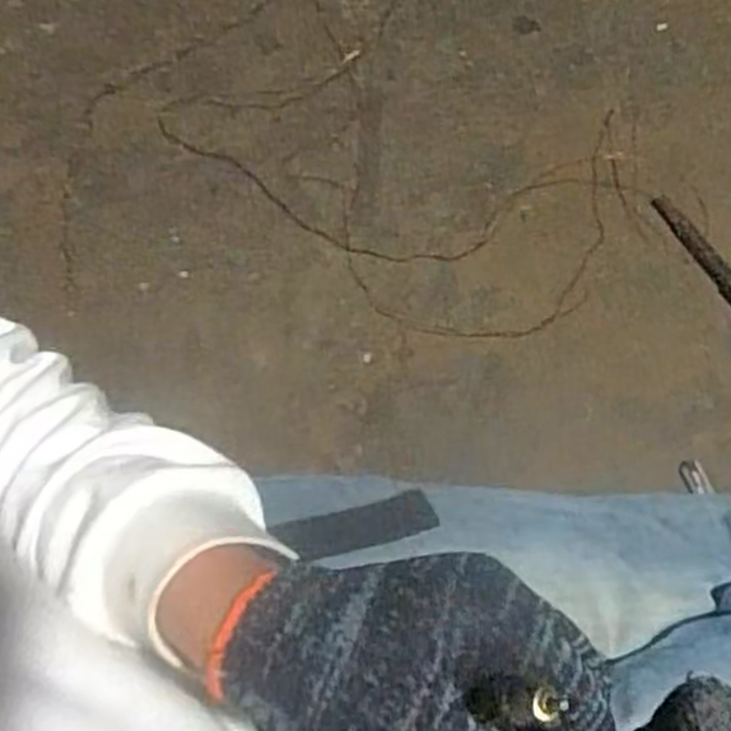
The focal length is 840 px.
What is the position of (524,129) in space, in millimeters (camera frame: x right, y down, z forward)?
(201, -299, 1009)

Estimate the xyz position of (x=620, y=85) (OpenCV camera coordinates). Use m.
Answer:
(0.328, -0.360, 1.009)

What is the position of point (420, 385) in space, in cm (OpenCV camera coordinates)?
(6.4, 1.8, 91.1)

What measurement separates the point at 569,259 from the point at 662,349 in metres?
0.148

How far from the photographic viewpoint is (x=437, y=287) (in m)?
0.946

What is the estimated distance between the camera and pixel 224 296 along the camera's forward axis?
3.245 ft

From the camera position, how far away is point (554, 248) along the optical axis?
0.941 m

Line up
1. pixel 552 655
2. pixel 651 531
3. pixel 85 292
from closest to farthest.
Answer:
pixel 552 655 → pixel 651 531 → pixel 85 292

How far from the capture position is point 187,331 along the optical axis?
977 millimetres

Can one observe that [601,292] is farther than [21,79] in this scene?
No

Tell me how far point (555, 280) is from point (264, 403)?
34.7cm

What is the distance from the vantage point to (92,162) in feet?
3.503

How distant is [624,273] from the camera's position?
0.913 metres

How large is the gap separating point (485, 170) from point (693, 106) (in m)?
0.276

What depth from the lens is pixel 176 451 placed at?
1.217 feet

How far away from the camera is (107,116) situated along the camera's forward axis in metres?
1.084

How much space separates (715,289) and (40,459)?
2.465 feet

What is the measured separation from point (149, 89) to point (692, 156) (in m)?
0.689

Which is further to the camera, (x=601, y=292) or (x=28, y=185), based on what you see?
(x=28, y=185)

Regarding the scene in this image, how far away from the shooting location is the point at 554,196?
3.169ft

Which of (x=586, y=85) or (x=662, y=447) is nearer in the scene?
(x=662, y=447)

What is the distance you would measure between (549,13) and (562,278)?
40.3cm

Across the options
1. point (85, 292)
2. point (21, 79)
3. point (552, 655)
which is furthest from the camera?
point (21, 79)
